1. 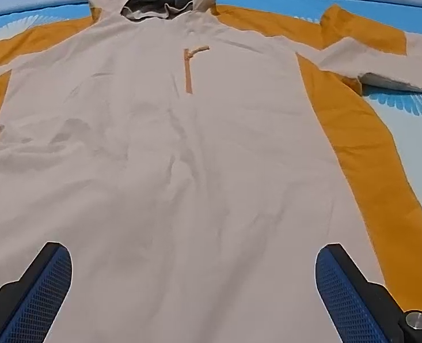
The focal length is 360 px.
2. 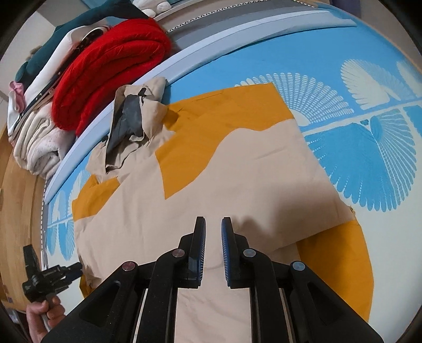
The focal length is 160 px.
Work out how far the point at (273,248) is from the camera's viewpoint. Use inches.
6.2 inches
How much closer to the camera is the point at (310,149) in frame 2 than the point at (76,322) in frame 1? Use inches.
2.0 inches
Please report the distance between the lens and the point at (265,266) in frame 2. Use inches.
2.6 inches
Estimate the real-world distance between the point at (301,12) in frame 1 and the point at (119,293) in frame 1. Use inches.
26.1 inches
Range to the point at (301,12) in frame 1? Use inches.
27.1 inches
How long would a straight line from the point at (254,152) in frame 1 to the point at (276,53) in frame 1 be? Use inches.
9.4 inches
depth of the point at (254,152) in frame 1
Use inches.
14.7 inches
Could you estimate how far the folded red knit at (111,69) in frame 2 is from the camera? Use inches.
14.5 inches
